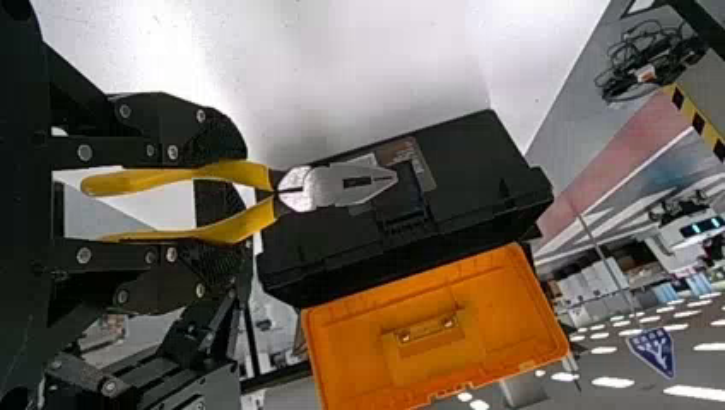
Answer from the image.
Prompt: Estimate depth: the surface at (x=103, y=222). In m, please.
Response: 1.86 m

Prompt: From where this photo was taken, how far away is the surface at (x=590, y=393)? In m, please.
Response: 6.51 m

Prompt: Looking at this photo, what's the depth of the surface at (x=609, y=50)? In m, please.
Response: 1.74 m

Prompt: Say the depth of the surface at (x=180, y=210). In m, please.
Response: 0.49 m

